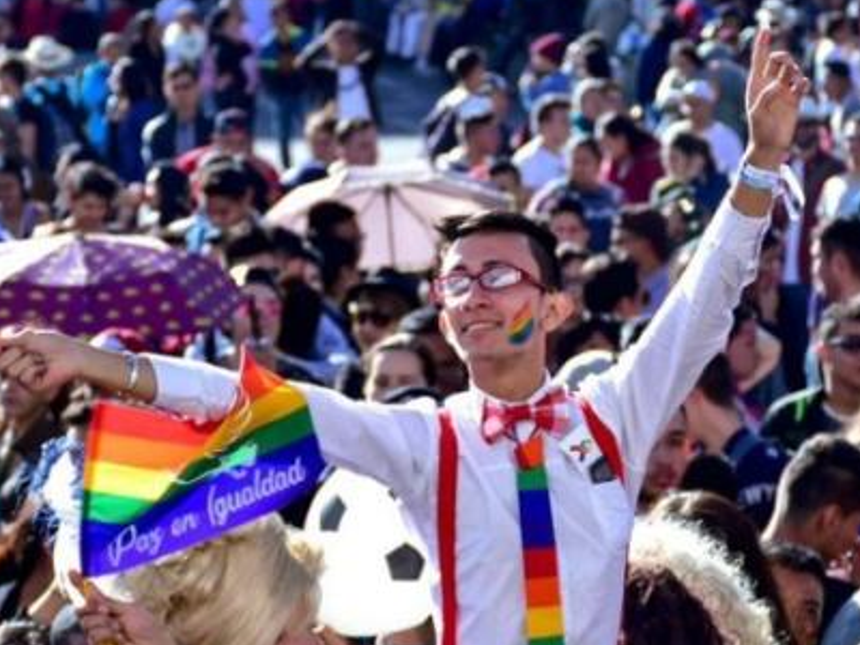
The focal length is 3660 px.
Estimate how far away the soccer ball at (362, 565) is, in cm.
722.3
